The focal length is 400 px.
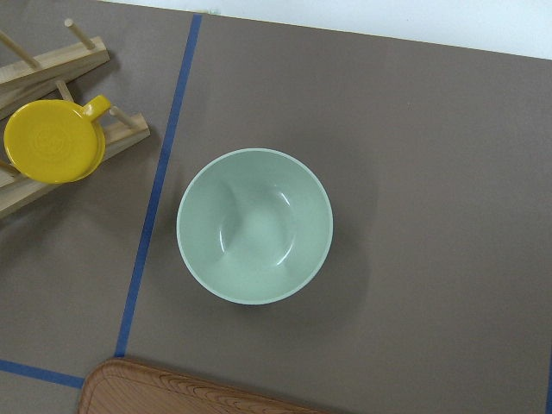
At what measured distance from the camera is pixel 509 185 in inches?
15.30

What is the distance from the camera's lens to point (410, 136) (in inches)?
15.85

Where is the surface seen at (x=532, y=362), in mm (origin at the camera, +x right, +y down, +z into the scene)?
(232, 139, 362)

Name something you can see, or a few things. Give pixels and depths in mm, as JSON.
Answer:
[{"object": "pale green bowl", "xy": [254, 226], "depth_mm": 390}, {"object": "yellow cup", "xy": [53, 140], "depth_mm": 318}]

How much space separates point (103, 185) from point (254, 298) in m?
0.204

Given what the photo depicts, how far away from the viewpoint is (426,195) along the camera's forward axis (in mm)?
392

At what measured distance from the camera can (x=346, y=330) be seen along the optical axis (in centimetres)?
37.7

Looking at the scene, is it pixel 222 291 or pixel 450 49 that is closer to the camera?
pixel 222 291

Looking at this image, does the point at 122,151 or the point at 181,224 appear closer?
the point at 181,224

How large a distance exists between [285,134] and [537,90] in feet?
0.847

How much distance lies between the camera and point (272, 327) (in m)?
0.381

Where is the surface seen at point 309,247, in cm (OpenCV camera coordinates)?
(2.9, 3.4, 35.9)

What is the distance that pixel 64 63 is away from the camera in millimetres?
409

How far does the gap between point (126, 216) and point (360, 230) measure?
0.769 feet

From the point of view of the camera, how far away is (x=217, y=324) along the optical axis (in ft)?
1.261

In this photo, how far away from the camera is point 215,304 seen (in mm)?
387

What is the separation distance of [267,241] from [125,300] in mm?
152
